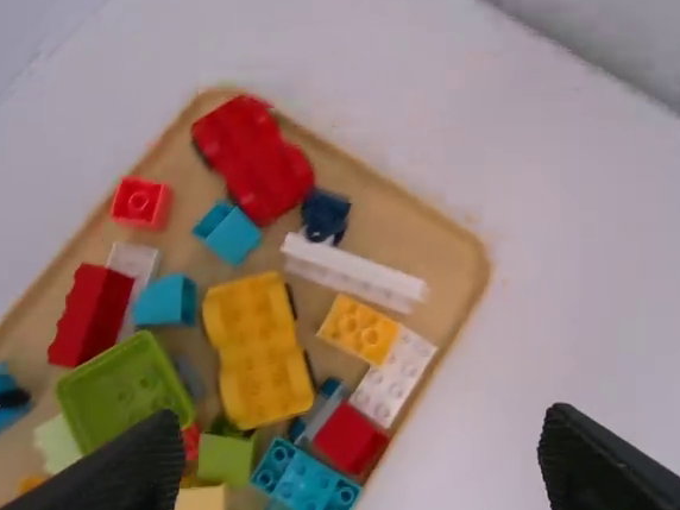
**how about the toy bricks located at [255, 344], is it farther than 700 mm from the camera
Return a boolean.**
False

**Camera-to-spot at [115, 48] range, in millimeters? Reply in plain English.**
Depth: 404 mm.

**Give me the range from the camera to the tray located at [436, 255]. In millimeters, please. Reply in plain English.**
Its depth is about 349 mm.

